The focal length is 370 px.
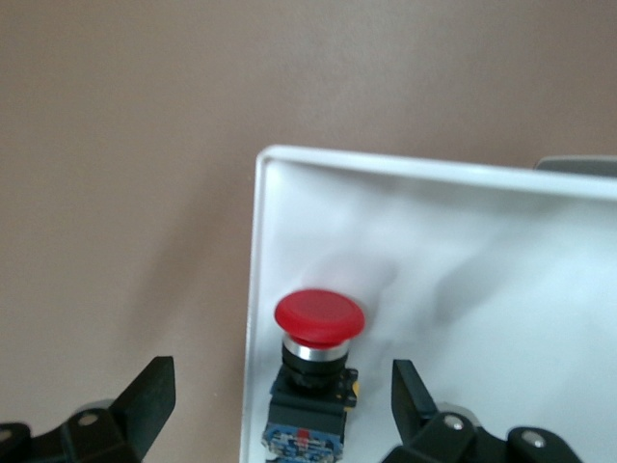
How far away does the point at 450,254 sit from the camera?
0.16 m

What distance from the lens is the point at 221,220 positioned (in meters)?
0.33

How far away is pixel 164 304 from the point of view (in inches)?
13.82

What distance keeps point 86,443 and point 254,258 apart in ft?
0.32

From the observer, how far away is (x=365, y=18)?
277 millimetres

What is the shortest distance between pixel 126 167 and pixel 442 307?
0.941 ft

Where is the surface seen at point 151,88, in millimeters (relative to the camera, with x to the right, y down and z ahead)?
(-132, -120, 308)

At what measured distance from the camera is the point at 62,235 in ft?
1.14

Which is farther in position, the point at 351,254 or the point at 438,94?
the point at 438,94

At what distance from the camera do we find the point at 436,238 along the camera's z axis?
0.16 metres

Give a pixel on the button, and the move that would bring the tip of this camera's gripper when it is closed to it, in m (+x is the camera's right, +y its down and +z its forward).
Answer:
(318, 316), offset (0.014, -0.024, -0.005)

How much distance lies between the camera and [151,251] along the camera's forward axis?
0.34m

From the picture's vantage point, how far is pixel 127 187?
0.33 metres

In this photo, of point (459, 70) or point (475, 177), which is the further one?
point (459, 70)

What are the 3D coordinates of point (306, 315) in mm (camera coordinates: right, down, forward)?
(-2, 35, 159)

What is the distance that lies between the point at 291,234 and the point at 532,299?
0.11 metres

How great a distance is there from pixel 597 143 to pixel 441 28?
145 mm

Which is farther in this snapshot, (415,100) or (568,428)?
(415,100)
